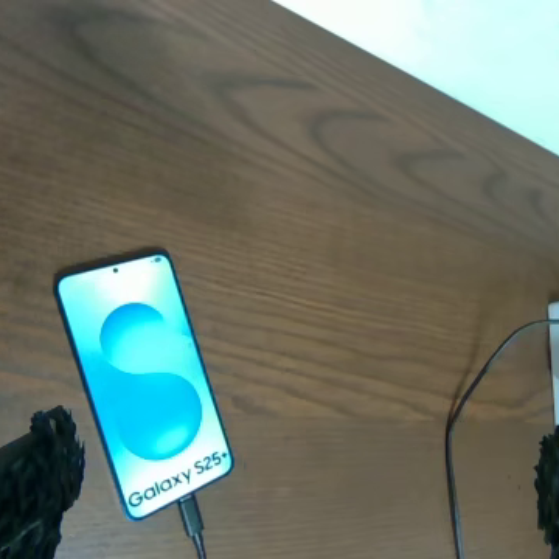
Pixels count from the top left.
(1) Toward which side of the image, left or right, must the phone at pixel (131, 336) move to be horizontally centred?
Solution: right
(2) Is the phone at pixel (131, 336) thinner than 0.03m in width? (yes/no)
Solution: no
